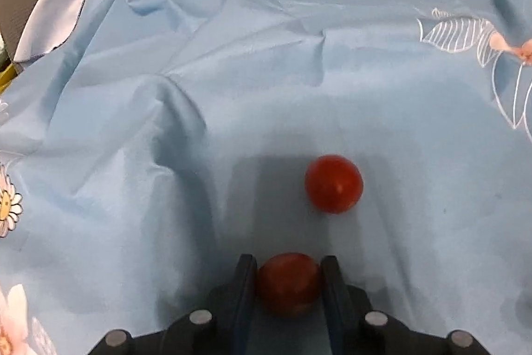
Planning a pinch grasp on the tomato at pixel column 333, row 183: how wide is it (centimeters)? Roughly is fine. 3 cm, roughly.
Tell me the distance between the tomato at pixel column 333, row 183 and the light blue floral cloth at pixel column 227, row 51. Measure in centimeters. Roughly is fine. roughly 11 cm
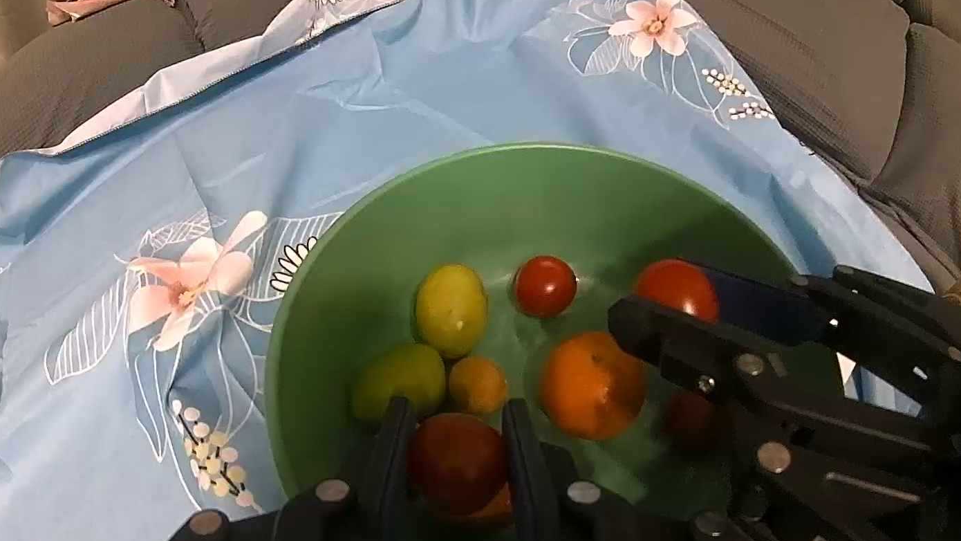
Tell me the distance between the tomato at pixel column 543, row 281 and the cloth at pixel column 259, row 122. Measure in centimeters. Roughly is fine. roughly 31 cm
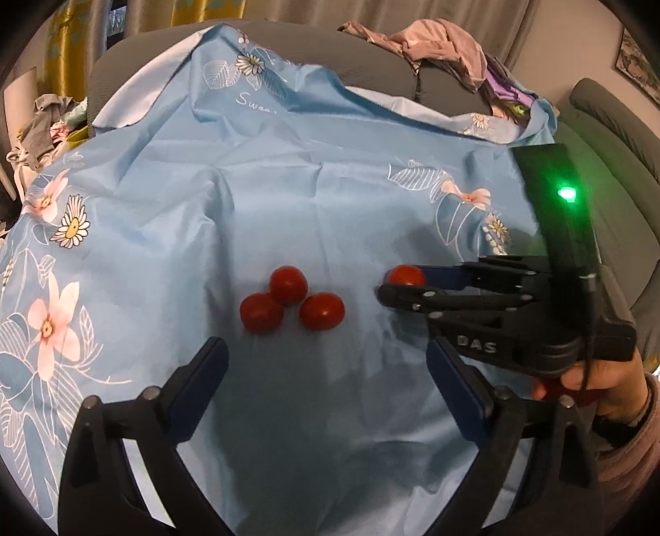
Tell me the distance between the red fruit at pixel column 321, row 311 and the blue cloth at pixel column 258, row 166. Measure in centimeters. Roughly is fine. roughly 15 cm
